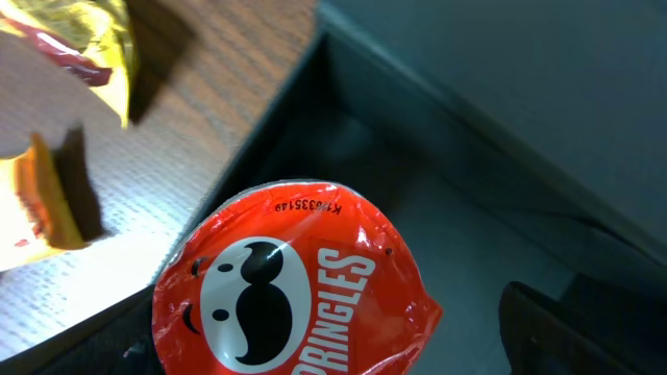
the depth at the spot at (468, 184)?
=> It's 177 millimeters away.
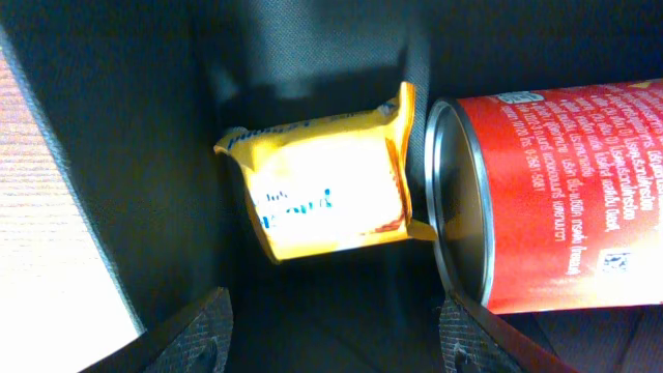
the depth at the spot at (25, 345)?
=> It's 194 millimeters away.
